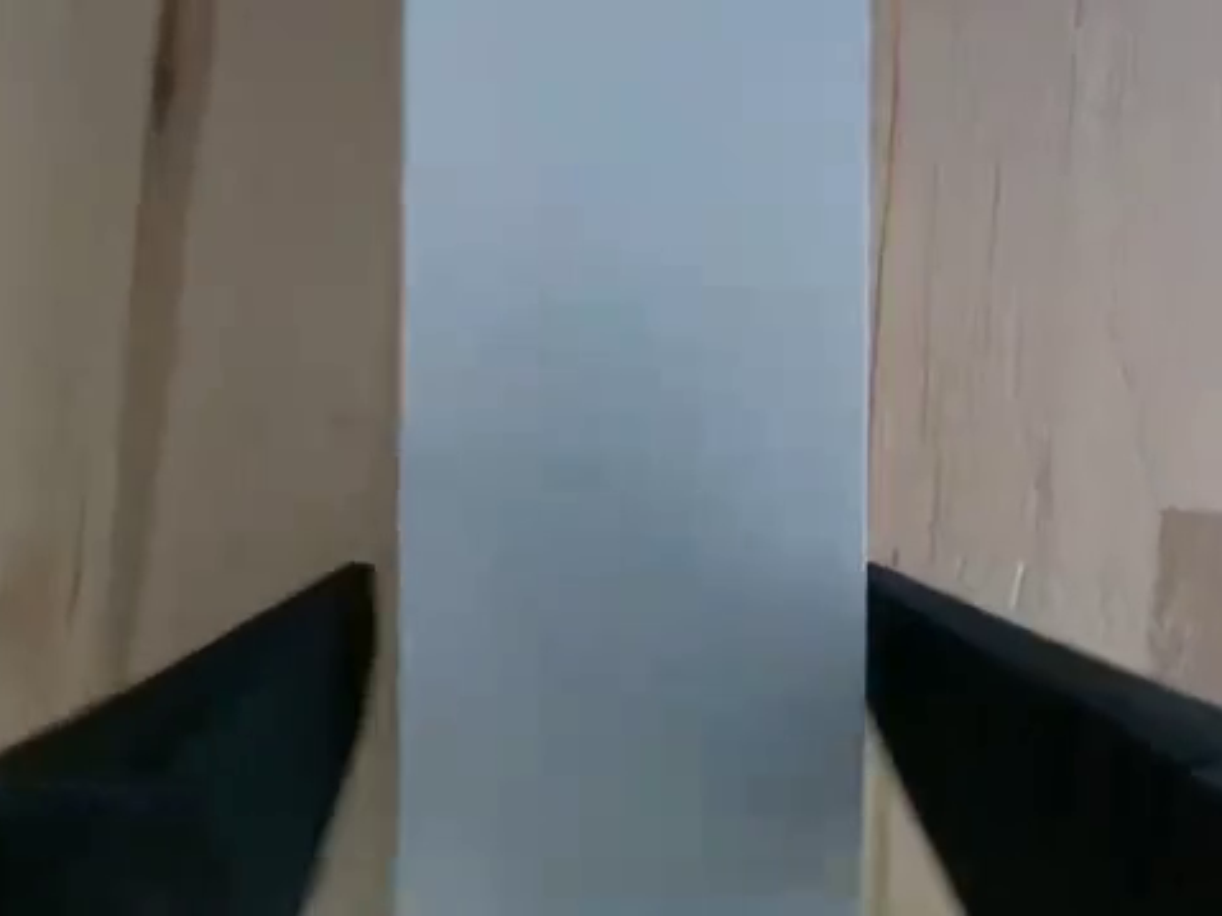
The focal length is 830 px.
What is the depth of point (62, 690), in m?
0.136
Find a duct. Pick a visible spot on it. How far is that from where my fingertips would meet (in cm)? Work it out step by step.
Where the fingertips would meet: at (618, 604), depth ~ 10.9 cm
Duct: at (631, 384), depth ~ 9.3 cm
Ahead = object depth - fingertip depth = 9.3 - 10.9 = -1.6 cm
Right of the fingertips ~ 0.0 cm
Down from the fingertips ~ -2.7 cm
Straight-line distance = sqrt(ahead**2 + right**2 + down**2) = sqrt((-1.6)**2 + 0.0**2 + (-2.7)**2) = 3.1 cm
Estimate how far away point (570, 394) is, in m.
0.093
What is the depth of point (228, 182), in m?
0.136
